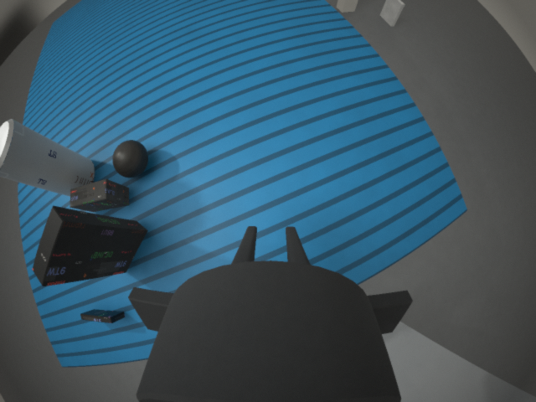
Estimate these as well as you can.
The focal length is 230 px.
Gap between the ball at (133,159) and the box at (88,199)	1 cm
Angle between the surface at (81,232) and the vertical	0°
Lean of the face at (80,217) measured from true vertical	0°
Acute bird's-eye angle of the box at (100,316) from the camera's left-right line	9°
